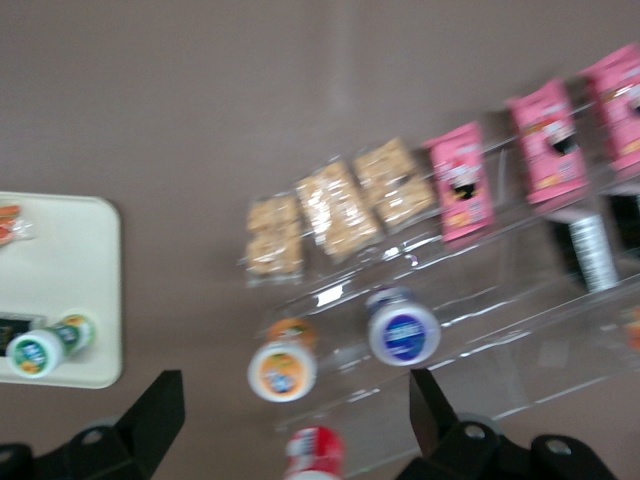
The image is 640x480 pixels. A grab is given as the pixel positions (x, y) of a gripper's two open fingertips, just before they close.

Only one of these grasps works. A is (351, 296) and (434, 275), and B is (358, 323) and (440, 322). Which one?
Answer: B

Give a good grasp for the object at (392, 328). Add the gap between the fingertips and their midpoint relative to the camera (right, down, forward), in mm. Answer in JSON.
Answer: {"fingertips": [[360, 341], [438, 307]], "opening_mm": 83, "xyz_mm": [72, 82, 374]}

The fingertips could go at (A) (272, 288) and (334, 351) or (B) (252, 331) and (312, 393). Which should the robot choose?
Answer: B

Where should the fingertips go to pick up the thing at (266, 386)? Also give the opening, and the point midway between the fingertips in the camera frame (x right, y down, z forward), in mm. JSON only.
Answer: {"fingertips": [[247, 348], [324, 372]], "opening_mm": 80, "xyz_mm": [-38, 119, 380]}

